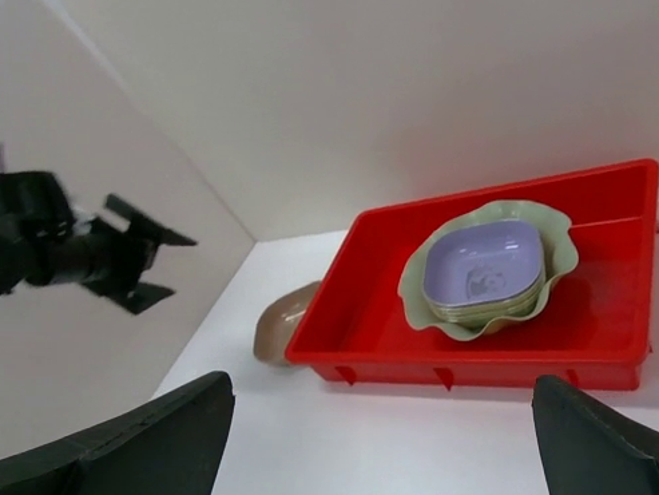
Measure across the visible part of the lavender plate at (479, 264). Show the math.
Real span ≈ 14.8 cm
Edges: (424, 276), (541, 252)
Span in the image = √((541 − 424)² + (276 − 252)²) = 119 px
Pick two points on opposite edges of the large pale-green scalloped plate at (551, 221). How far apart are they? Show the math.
Real span ≈ 21.2 cm
Edges: (402, 301), (570, 238)
Span in the image = √((570 − 402)² + (301 − 238)²) = 179 px
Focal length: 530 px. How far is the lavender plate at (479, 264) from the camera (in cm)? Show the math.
Distance = focal length × real span ÷ span in the image = 530 × 14.8 ÷ 119 = 65.9 cm
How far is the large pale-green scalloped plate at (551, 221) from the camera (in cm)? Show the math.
Distance = focal length × real span ÷ span in the image = 530 × 21.2 ÷ 179 = 62.8 cm
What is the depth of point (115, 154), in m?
0.867
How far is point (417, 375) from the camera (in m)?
0.618
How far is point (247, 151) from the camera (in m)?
0.898
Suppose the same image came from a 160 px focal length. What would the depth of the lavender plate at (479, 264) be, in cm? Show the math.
Distance = focal length × real span ÷ span in the image = 160 × 14.8 ÷ 119 = 19.9 cm
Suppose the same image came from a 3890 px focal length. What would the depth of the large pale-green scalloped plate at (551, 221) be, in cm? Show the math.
Distance = focal length × real span ÷ span in the image = 3890 × 21.2 ÷ 179 = 460.7 cm
